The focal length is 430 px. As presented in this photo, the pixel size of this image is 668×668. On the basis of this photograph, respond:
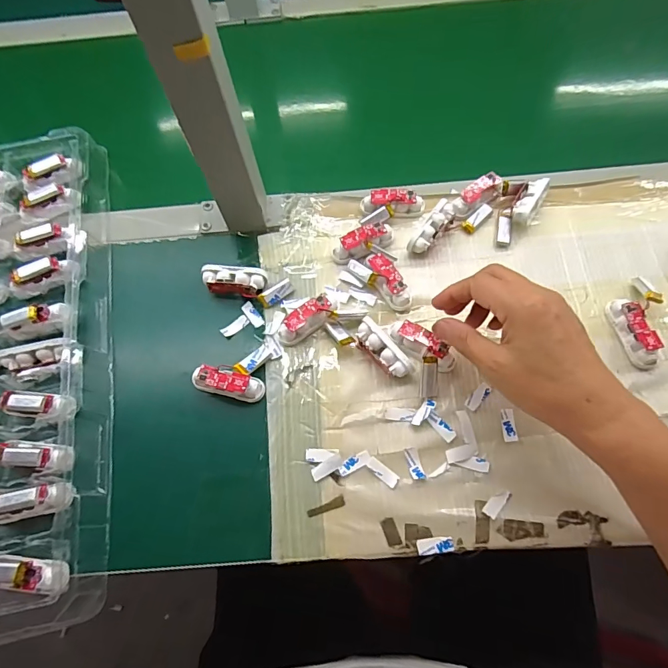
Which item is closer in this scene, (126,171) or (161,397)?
(161,397)

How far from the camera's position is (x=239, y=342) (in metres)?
0.39

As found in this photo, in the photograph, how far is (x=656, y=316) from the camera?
14.71 inches

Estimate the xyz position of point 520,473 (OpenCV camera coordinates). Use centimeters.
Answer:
(14.4, 10.7, 33.0)

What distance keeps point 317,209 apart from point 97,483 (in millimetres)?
313

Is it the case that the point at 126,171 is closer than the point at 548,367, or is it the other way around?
the point at 548,367

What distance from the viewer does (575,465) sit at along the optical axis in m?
0.33

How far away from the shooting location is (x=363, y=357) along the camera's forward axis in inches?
14.79

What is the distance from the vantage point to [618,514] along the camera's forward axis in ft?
1.03

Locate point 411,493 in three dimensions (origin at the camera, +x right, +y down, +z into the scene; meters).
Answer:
(0.060, 0.122, 0.329)

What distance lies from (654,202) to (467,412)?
0.29m

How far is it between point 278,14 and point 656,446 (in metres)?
0.65

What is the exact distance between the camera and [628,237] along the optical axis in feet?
1.35

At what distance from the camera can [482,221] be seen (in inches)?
16.51

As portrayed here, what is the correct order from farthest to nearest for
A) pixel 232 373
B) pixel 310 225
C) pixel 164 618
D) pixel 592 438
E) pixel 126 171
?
pixel 126 171, pixel 164 618, pixel 310 225, pixel 232 373, pixel 592 438

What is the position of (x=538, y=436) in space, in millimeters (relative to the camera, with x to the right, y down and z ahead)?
(162, 81, 340)

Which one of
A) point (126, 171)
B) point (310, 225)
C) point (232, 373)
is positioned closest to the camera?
point (232, 373)

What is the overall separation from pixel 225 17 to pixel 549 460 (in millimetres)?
672

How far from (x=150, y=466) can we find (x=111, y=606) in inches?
32.64

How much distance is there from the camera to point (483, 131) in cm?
123.8

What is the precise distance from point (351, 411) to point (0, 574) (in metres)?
0.27

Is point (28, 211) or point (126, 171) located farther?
point (126, 171)

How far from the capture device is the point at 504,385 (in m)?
0.29
